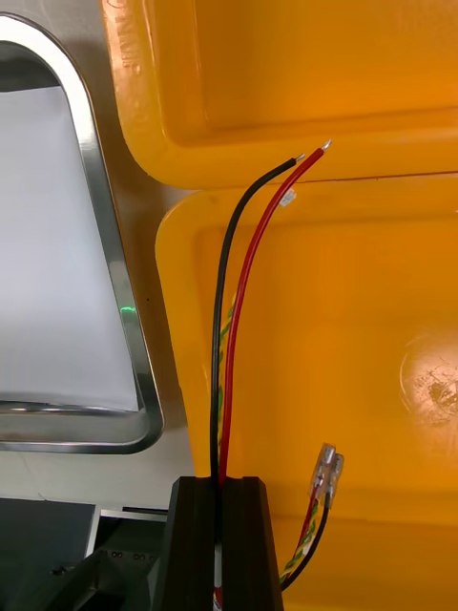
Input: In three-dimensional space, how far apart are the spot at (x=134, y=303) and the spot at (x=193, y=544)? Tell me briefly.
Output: About 148 mm apart.
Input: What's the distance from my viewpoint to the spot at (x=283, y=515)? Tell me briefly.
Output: Estimated at 321 mm.
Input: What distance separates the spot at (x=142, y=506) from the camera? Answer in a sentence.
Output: That's 348 mm.
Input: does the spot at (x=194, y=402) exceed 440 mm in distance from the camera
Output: No.
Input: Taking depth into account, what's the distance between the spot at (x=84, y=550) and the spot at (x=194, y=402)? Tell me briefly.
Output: Around 634 mm.
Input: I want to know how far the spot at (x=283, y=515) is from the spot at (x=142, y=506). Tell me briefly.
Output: Roughly 130 mm.
